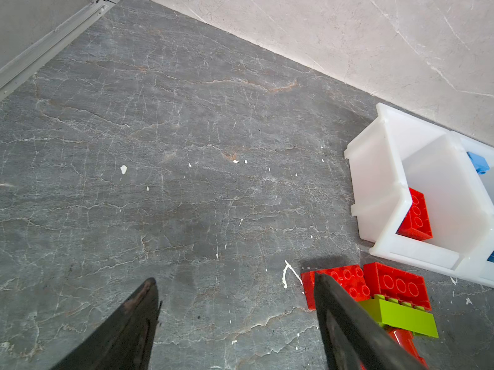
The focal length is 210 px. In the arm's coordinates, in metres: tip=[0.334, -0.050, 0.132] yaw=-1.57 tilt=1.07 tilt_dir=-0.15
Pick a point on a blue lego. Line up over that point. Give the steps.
Blue lego: pixel (482, 166)
Going straight down, the gripper lands at: (203, 309)
Gap right in the image: about 0.384 m
Gap up in the image: about 0.165 m
Image right, in the arm's axes = (cos(yaw), sin(yaw)) = (cos(-1.57), sin(-1.57)) = (0.001, -1.000)
Image up, in the arm's axes = (-sin(yaw), cos(yaw)) = (1.000, 0.001)
Move = gap right * image right + gap up * image up = 0.384 * (0.001, -1.000) + 0.165 * (1.000, 0.001) = (0.165, -0.384) m
Target = tip + move = (0.334, -0.050) + (0.165, -0.384) = (0.499, -0.434) m
Length of the move = sqrt(0.165^2 + (-0.384)^2) = 0.418 m
Lined up to begin with (within 0.02 m)? 0.418 >= 0.02, so no
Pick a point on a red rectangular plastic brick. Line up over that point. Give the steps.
Red rectangular plastic brick: pixel (390, 282)
Going straight down, the gripper lands at: (203, 309)
Gap right in the image: about 0.199 m
Gap up in the image: about 0.024 m
Image right, in the arm's axes = (cos(yaw), sin(yaw)) = (cos(-1.57), sin(-1.57)) = (0.001, -1.000)
Image up, in the arm's axes = (-sin(yaw), cos(yaw)) = (1.000, 0.001)
Move = gap right * image right + gap up * image up = 0.199 * (0.001, -1.000) + 0.024 * (1.000, 0.001) = (0.024, -0.199) m
Target = tip + move = (0.334, -0.050) + (0.024, -0.199) = (0.358, -0.249) m
Length of the move = sqrt(0.024^2 + (-0.199)^2) = 0.200 m
Lined up to begin with (within 0.02 m)? 0.200 >= 0.02, so no
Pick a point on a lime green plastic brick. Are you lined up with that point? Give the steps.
Lime green plastic brick: pixel (388, 313)
Going straight down, the gripper lands at: (203, 309)
Gap right in the image: about 0.174 m
Gap up in the image: about -0.004 m
Image right, in the arm's axes = (cos(yaw), sin(yaw)) = (cos(-1.57), sin(-1.57)) = (0.001, -1.000)
Image up, in the arm's axes = (-sin(yaw), cos(yaw)) = (1.000, 0.001)
Move = gap right * image right + gap up * image up = 0.174 * (0.001, -1.000) + (-0.004) * (1.000, 0.001) = (-0.004, -0.174) m
Target = tip + move = (0.334, -0.050) + (-0.004, -0.174) = (0.330, -0.224) m
Length of the move = sqrt((-0.004)^2 + (-0.174)^2) = 0.174 m
Lined up (within 0.02 m)? 0.174 >= 0.02, so no
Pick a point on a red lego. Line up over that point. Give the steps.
Red lego: pixel (415, 228)
Going straight down, the gripper lands at: (203, 309)
Gap right in the image: about 0.266 m
Gap up in the image: about 0.084 m
Image right, in the arm's axes = (cos(yaw), sin(yaw)) = (cos(-1.57), sin(-1.57)) = (0.001, -1.000)
Image up, in the arm's axes = (-sin(yaw), cos(yaw)) = (1.000, 0.001)
Move = gap right * image right + gap up * image up = 0.266 * (0.001, -1.000) + 0.084 * (1.000, 0.001) = (0.084, -0.266) m
Target = tip + move = (0.334, -0.050) + (0.084, -0.266) = (0.418, -0.316) m
Length of the move = sqrt(0.084^2 + (-0.266)^2) = 0.279 m
Lined up to begin with (within 0.02 m)? 0.279 >= 0.02, so no
